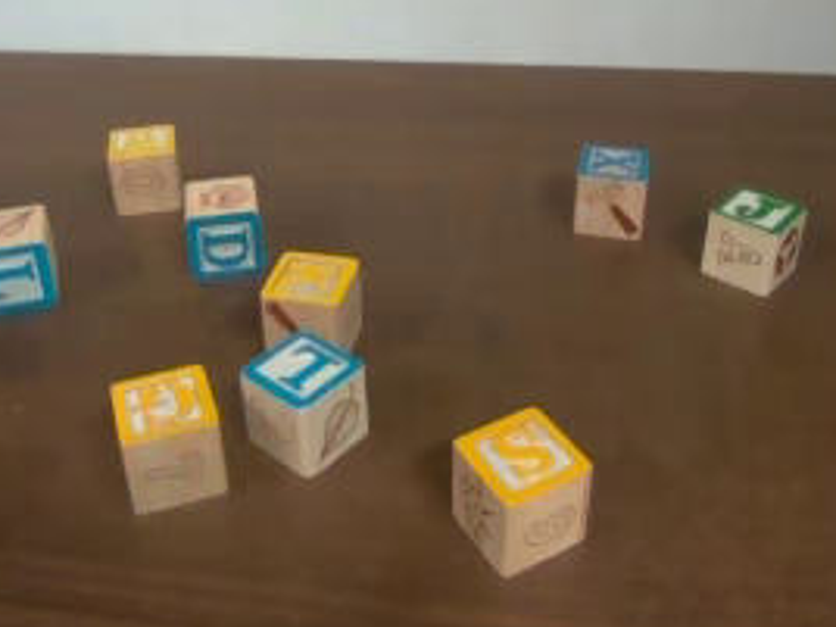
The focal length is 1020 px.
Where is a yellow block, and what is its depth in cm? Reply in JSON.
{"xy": [525, 456], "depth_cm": 30.1}
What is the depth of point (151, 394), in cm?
32.9
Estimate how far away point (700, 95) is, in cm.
60.1
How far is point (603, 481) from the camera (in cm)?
33.4
